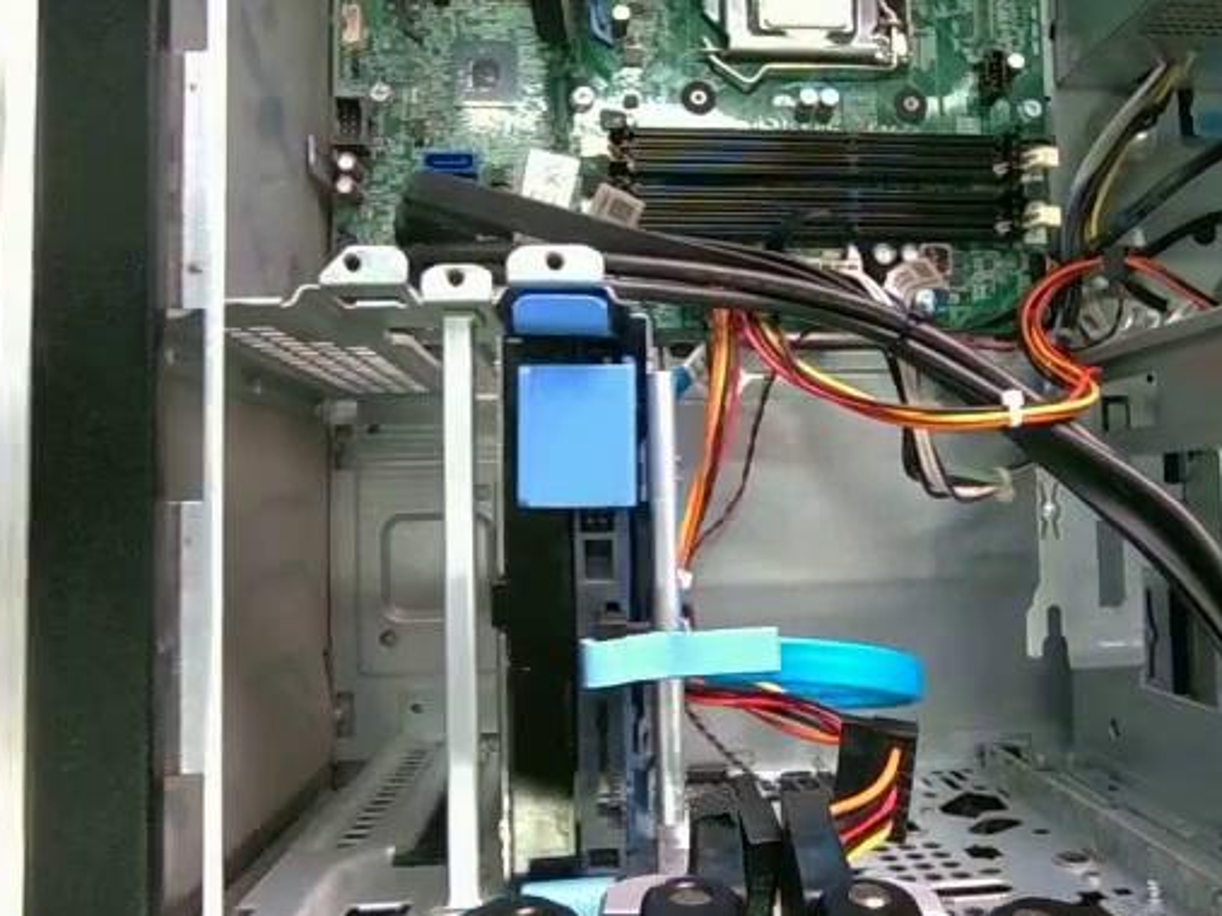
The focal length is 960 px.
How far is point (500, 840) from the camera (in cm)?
17.5
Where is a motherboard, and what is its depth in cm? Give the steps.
Pixel: (777, 56)
Edge pixels: (336, 97), (1047, 97)
Size in pixels = 1047 − 336 = 711 px
Real size ≈ 24.6 cm
Depth = focal length × real size ÷ size in pixels = 960 × 24.6 ÷ 711 = 33.2 cm
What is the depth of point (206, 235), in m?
0.16
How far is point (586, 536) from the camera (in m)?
0.18
